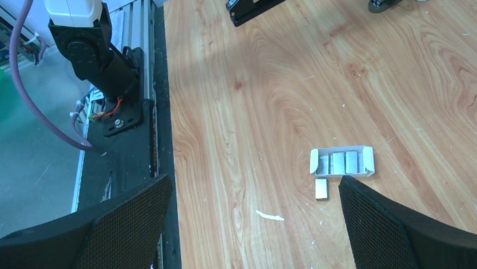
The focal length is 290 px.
distance camera to the stapler at column 240, row 5: 0.504 m
depth at the white scrap at column 276, row 218: 0.316 m
left or right the white scrap at column 276, row 218: Right
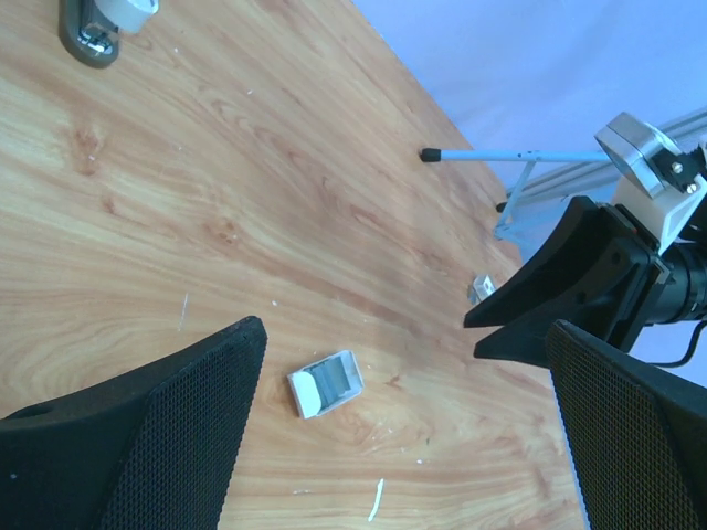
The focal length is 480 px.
distance camera to the small white box at column 327, row 383: 0.325 m
left or right the small white box at column 327, row 383: Left
